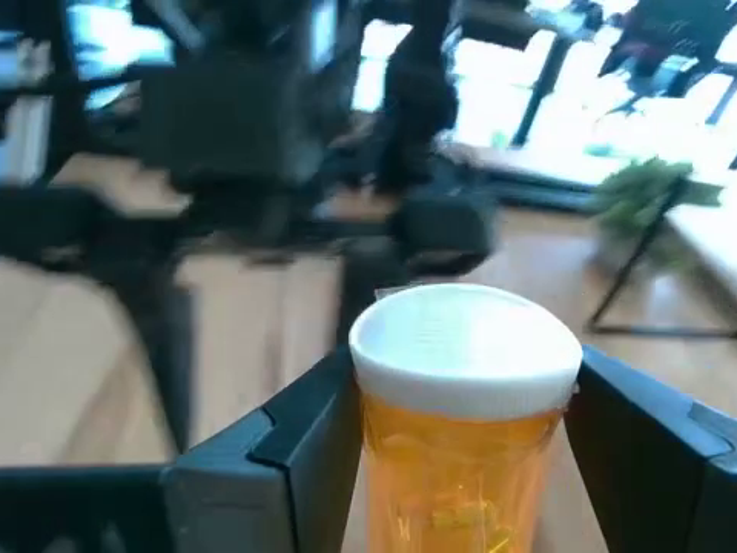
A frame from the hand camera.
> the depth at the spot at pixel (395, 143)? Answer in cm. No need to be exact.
About 56 centimeters from the camera.
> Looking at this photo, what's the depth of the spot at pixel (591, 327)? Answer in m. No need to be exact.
Estimated at 0.47 meters.
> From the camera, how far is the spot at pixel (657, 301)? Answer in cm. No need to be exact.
I'd estimate 52 centimeters.
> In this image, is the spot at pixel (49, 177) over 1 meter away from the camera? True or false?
false
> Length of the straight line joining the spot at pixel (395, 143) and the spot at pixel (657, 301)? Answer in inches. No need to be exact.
14 inches or so.
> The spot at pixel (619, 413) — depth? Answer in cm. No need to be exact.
Approximately 7 centimeters.
